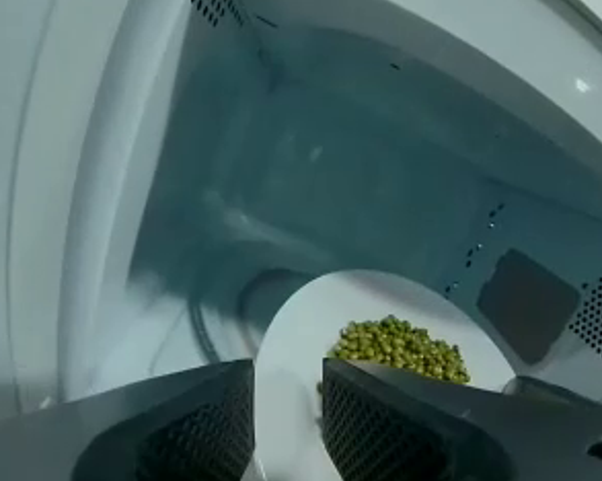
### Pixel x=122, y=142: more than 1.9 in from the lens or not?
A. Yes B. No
A. Yes

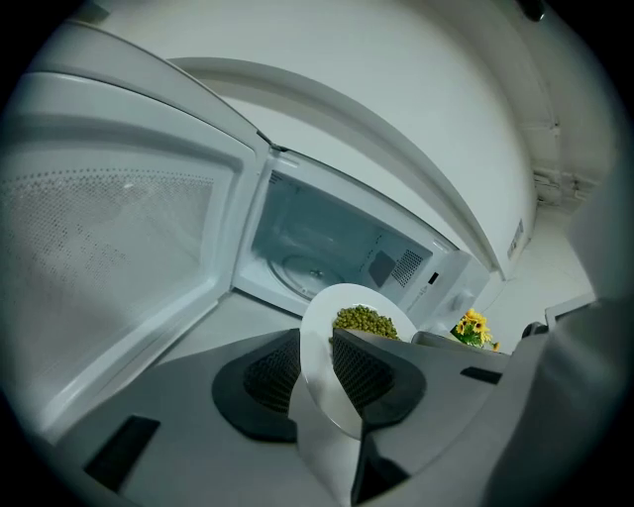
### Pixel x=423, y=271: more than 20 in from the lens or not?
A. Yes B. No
B. No

